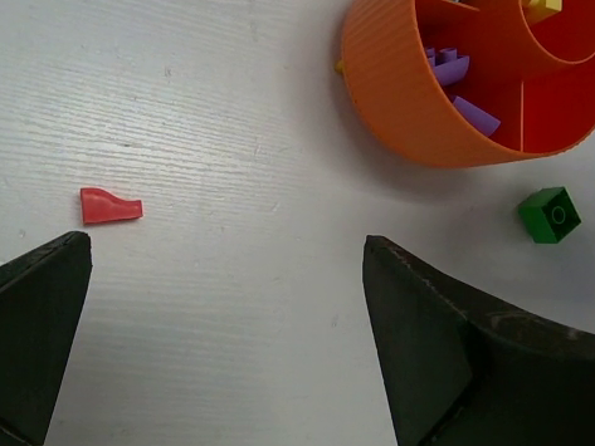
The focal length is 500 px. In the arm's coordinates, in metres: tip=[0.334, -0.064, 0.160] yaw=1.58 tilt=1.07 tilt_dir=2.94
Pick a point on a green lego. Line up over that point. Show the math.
Green lego: at (549, 215)
Going straight down, the gripper lands at: (144, 251)
Offset right in the image ≈ 0.294 m
Offset up in the image ≈ 0.027 m
Image right, in the arm's axes = (cos(yaw), sin(yaw)) = (cos(1.58), sin(1.58)) = (-0.009, 1.000)
Image up, in the arm's axes = (-sin(yaw), cos(yaw)) = (-1.000, -0.009)
Move = offset right × image right + offset up × image up = 0.294 × (-0.009, 1.000) + 0.027 × (-1.000, -0.009) = (-0.030, 0.294) m
Target = tip + move = (0.334, -0.064) + (-0.030, 0.294) = (0.304, 0.230) m
Distance to move = √((-0.030)² + 0.294²) = 0.296 m
Lined up before the move (within 0.02 m)? 0.296 ≥ 0.02, so no
